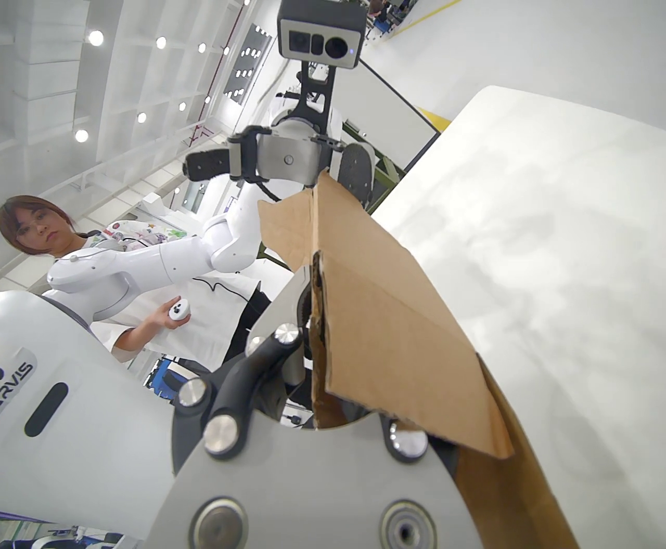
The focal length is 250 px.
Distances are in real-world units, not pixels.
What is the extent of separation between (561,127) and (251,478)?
0.442 meters

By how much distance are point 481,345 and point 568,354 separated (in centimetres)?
8.1

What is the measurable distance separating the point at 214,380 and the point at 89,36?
610.2cm

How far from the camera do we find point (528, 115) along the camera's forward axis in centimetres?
33.4

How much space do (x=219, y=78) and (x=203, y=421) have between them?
790.4 cm

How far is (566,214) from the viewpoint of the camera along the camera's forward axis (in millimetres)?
243

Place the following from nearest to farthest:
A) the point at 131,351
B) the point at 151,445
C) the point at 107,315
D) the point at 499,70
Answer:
the point at 151,445 < the point at 107,315 < the point at 131,351 < the point at 499,70

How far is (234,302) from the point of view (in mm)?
887

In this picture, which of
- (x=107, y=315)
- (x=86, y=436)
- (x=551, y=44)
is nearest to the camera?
(x=86, y=436)

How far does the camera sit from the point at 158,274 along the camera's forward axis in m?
0.519

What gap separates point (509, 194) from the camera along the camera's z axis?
315 mm

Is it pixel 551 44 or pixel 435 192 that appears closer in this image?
pixel 435 192

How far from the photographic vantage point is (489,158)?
0.371 m

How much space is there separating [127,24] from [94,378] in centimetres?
592.1

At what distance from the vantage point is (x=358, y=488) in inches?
1.86

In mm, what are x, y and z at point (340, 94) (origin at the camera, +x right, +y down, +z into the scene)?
(69, -910, 1345)

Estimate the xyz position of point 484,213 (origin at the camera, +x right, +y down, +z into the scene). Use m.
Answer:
(0.219, -0.064, 0.339)

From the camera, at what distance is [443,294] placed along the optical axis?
0.342 meters

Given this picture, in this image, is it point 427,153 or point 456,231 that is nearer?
point 456,231

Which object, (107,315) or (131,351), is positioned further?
(131,351)

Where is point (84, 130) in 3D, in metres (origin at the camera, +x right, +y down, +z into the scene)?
(-4.330, -2.281, 4.047)

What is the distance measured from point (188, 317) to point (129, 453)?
474mm

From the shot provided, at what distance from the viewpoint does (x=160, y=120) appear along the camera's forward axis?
544.5 cm
